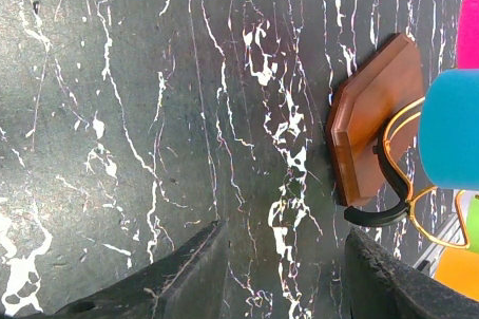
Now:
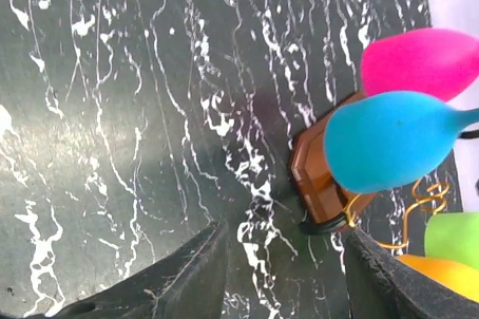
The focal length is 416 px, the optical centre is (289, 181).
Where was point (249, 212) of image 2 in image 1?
[282, 188]
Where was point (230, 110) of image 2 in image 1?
[274, 50]
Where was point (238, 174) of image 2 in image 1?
[276, 139]
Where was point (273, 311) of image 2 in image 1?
[294, 302]
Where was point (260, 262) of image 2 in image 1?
[287, 248]
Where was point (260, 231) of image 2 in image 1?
[290, 211]
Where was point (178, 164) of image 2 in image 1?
[211, 127]
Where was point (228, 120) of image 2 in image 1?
[271, 65]
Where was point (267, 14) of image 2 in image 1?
out of view
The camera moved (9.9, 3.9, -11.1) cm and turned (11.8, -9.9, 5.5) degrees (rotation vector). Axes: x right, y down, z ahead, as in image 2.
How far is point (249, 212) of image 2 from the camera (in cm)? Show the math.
In image 1: (282, 188)
Lens distortion: small
Corrected for the turn = (282, 188) rotated by (-11.8, 9.9, -5.5) degrees = (360, 273)
Disparity in x = 360 - 249 = 111 px
Pixels from centre = 360 - 289 = 71 px
Depth = (focal length × move right - pixels from centre × move ahead) / disparity = (416 × 9.9 - 71 × (-11.1)) / 111 = (4118.4 - (-788.1)) / 111 = 4906.5 / 111 = 44.2 cm
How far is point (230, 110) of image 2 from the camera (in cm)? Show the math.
In image 1: (274, 50)
Lens distortion: small
Corrected for the turn = (274, 50) rotated by (-11.8, 9.9, -5.5) degrees = (337, 138)
Disparity in x = 337 - 230 = 107 px
Pixels from centre = 337 - 289 = 48 px
Depth = (focal length × move right - pixels from centre × move ahead) / disparity = (416 × 9.9 - 48 × (-11.1)) / 107 = (4118.4 - (-532.8)) / 107 = 4651.2 / 107 = 43.5 cm
